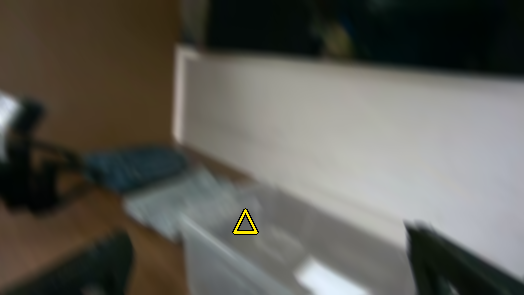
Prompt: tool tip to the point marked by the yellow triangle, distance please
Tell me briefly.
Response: Approximately 41.5 cm.

